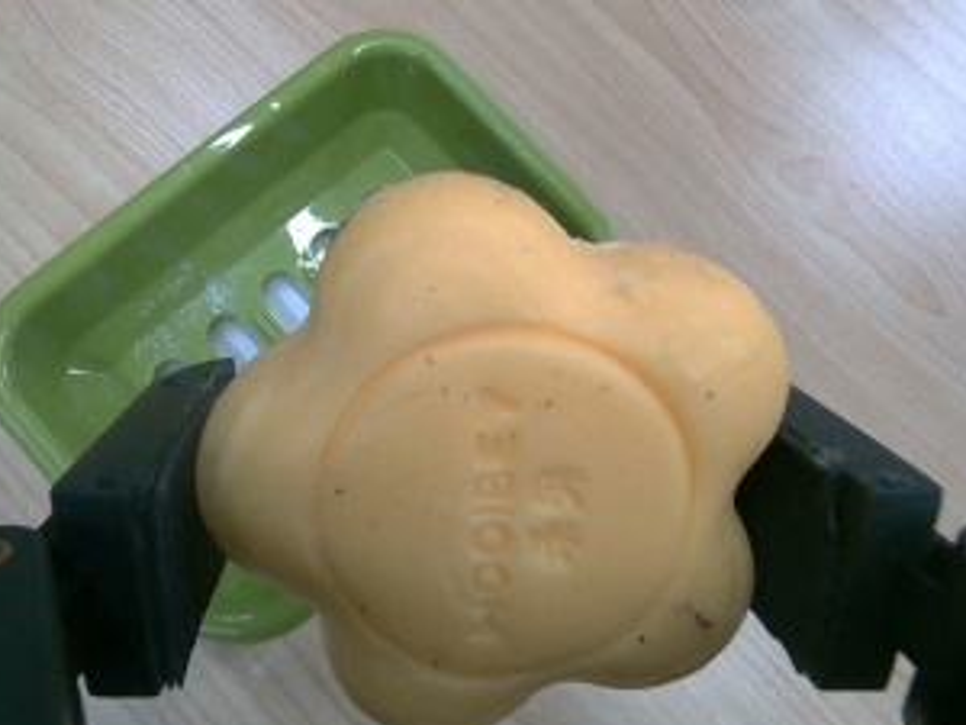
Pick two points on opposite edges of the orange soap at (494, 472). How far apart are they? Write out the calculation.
Physical span: about 6.0 cm
Edges: (236, 377), (753, 568)
Apparent span = sqrt((753 - 236)^2 + (568 - 377)^2) = 551 px
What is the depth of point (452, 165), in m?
0.18
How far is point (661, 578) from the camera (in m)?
0.07
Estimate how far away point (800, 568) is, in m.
0.07
